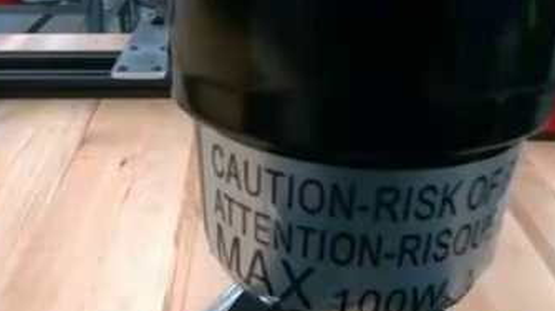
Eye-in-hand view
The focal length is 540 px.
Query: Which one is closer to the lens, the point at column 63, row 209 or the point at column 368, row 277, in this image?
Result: The point at column 368, row 277
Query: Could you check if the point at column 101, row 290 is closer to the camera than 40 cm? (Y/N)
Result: Y
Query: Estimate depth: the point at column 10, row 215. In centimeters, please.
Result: Around 33.4 cm
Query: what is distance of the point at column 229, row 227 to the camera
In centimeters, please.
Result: Around 7.2 cm
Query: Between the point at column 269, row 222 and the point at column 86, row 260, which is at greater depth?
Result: The point at column 86, row 260
